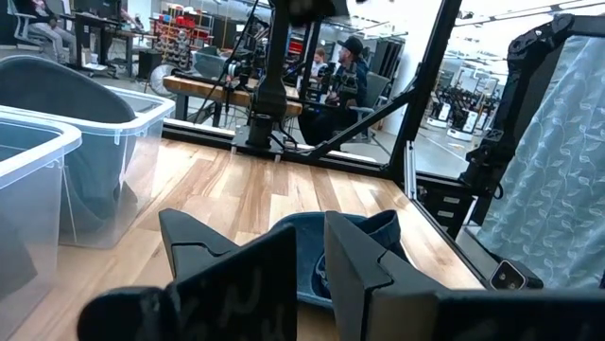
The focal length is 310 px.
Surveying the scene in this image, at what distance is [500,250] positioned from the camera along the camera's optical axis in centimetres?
257.0

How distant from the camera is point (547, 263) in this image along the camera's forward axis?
225.6 cm

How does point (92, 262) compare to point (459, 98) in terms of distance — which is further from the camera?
point (459, 98)

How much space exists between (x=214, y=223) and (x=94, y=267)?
0.16 m

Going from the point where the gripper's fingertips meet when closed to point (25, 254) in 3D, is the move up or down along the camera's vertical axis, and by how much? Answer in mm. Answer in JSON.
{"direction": "down", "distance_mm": 45}

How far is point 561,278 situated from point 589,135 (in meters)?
1.01

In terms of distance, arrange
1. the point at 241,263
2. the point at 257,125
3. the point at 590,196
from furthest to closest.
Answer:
the point at 590,196 → the point at 257,125 → the point at 241,263

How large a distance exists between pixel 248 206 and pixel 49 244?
11.29 inches

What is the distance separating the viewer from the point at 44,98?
0.38 m

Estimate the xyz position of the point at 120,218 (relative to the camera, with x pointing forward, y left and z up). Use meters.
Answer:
(0.380, 0.231, -0.056)

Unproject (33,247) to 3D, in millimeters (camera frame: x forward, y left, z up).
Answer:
(244, 219, -60)

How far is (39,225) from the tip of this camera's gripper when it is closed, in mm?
260

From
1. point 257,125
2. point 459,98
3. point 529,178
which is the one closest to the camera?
point 257,125

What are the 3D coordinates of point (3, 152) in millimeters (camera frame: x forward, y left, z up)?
(262, 261, 18)

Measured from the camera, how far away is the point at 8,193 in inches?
7.81

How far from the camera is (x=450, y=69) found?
4.24m

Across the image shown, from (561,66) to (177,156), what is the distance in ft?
9.44

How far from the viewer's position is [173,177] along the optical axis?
56.7 cm

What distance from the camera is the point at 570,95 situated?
215.8 cm

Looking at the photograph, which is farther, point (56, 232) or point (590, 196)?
point (590, 196)

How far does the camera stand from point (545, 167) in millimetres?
2306

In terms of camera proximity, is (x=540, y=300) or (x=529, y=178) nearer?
(x=540, y=300)

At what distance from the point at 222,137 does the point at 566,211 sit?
2.49 meters

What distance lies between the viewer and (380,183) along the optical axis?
2.605ft

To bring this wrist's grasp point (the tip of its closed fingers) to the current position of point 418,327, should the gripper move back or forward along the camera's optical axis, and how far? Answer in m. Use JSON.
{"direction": "back", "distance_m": 0.066}

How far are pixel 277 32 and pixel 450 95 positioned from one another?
13.917 feet

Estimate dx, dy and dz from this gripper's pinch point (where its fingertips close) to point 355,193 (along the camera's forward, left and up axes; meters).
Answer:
(0.579, -0.104, -0.026)
